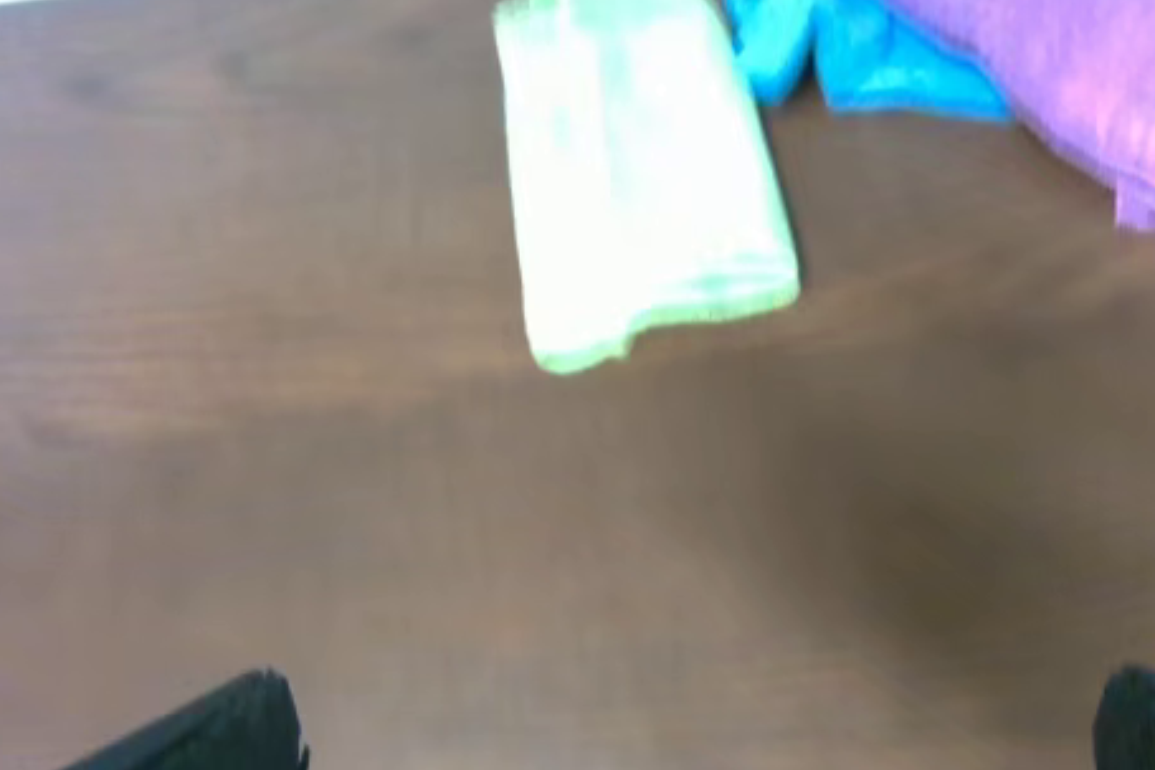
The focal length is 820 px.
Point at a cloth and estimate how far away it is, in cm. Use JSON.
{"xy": [654, 241], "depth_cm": 35.6}
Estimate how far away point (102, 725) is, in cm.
31.1
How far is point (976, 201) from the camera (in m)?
0.383
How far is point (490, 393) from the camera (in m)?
0.361
